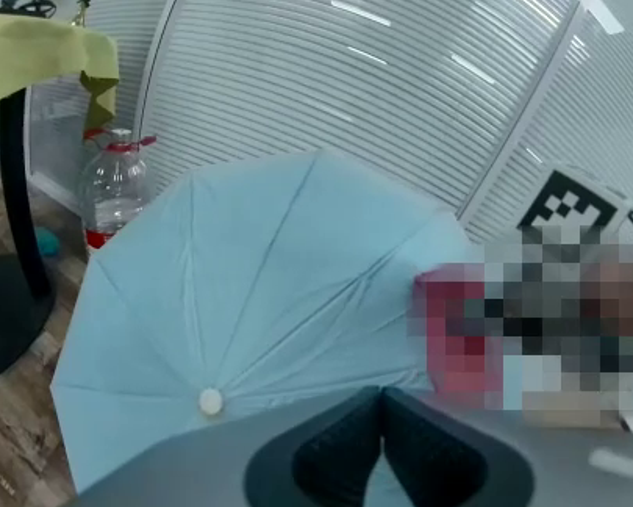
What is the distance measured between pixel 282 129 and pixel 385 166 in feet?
1.044

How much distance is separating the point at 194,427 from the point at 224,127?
0.770 metres

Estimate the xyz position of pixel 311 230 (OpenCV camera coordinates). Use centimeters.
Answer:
(-0.6, -2.8, 29.5)

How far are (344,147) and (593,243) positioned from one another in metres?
0.638

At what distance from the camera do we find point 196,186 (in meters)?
0.369

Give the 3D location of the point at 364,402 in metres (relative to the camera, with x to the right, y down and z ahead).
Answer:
(0.017, 0.060, 0.083)

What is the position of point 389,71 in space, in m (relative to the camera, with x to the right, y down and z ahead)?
(0.169, -0.492, 0.525)

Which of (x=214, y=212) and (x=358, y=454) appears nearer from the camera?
(x=358, y=454)

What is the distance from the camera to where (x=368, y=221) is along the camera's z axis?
0.313m

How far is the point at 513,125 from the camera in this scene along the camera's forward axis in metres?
0.480

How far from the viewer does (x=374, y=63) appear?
0.527 metres

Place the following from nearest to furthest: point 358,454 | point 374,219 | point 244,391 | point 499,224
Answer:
point 358,454 < point 244,391 < point 374,219 < point 499,224

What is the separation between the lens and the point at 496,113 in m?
0.486

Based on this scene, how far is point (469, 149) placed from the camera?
551mm

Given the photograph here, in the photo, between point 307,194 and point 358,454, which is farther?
point 307,194

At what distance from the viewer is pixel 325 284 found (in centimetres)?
25.4

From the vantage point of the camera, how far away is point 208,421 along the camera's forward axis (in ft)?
0.558

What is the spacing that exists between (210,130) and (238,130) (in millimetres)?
103

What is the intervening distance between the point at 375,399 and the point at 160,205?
419 millimetres

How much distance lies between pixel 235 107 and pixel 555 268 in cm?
82.6

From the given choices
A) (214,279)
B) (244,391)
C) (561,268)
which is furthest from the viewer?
(214,279)

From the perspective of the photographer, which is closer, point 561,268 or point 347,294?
point 561,268

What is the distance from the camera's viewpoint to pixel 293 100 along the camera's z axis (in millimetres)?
622
